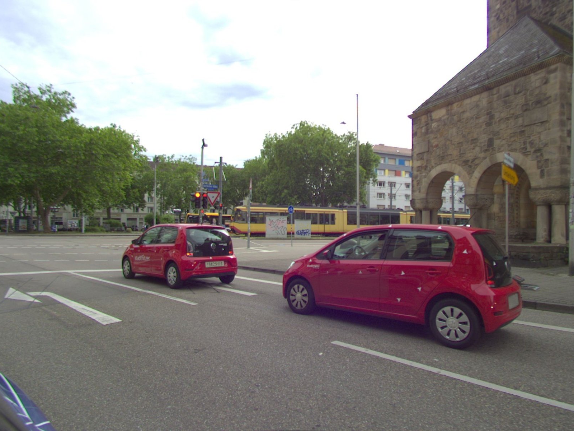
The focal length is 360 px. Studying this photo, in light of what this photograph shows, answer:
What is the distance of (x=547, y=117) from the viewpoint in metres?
11.7

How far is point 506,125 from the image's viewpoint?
13.1 m

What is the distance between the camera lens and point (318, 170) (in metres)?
66.2

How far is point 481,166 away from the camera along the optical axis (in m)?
14.0

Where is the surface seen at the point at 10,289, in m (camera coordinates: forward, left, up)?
(7.89, 5.94, -1.54)

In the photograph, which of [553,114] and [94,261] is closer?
[553,114]

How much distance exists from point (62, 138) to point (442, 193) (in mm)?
49657

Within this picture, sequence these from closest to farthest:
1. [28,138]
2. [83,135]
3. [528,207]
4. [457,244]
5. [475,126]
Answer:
[457,244] → [475,126] → [528,207] → [28,138] → [83,135]

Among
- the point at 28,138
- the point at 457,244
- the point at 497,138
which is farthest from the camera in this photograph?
the point at 28,138

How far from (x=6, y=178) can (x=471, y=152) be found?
52657 mm

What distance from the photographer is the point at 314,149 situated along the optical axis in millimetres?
61482

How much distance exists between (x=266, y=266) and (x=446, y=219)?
7.84 meters

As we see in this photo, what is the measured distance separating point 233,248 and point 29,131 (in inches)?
1983

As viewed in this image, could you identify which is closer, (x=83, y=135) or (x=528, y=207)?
(x=528, y=207)

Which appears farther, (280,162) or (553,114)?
(280,162)

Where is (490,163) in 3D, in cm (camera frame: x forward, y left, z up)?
(1375, -795, 197)

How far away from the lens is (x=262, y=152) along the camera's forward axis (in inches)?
2983

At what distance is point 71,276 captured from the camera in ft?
31.9

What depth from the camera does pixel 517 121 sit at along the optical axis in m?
12.7

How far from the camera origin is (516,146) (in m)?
12.7

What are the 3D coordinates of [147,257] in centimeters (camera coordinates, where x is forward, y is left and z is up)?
(880, 337, -99)

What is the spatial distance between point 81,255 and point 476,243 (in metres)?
17.9

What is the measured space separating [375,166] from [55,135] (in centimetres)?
5470
